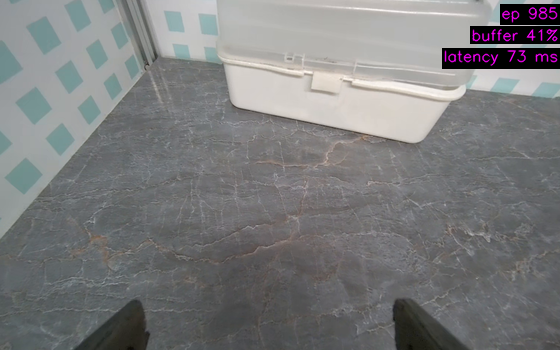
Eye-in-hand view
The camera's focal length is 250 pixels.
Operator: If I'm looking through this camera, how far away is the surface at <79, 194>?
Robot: 0.249 m
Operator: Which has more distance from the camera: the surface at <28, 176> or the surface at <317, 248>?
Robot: the surface at <28, 176>
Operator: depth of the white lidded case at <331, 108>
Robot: 0.294 m
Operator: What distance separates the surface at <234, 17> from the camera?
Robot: 0.253 m
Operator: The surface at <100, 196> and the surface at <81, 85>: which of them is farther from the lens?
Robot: the surface at <81, 85>
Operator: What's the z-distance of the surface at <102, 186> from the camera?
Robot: 0.256 m
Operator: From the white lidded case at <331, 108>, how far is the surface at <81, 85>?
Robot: 0.341 m
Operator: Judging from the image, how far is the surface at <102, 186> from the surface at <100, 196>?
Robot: 0.012 m
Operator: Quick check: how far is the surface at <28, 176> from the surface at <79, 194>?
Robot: 0.093 m
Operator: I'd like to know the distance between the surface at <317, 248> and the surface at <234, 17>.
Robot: 0.228 m
